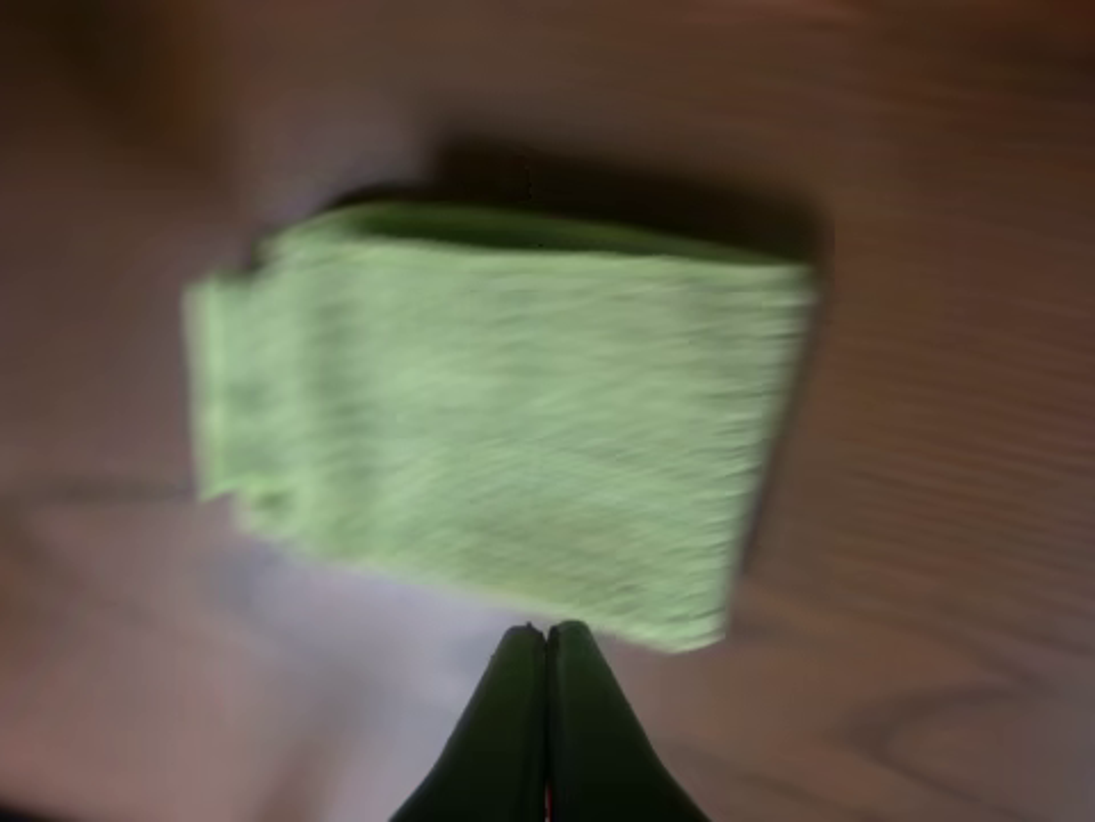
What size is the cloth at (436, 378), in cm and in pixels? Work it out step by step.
Real span: about 18.0 cm
Edge pixels: (190, 314), (763, 465)
Span in pixels = sqrt((763 - 190)^2 + (465 - 314)^2) = 593 px
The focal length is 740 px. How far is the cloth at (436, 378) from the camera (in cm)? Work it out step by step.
Distance = focal length * real span / span in pixels = 740 * 18.0 / 593 = 22.5 cm
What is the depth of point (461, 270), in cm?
19.5
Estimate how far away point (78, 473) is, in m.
0.28
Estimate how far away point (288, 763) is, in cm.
30.9
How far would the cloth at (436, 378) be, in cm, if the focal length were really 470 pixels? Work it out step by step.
Distance = focal length * real span / span in pixels = 470 * 18.0 / 593 = 14.3 cm
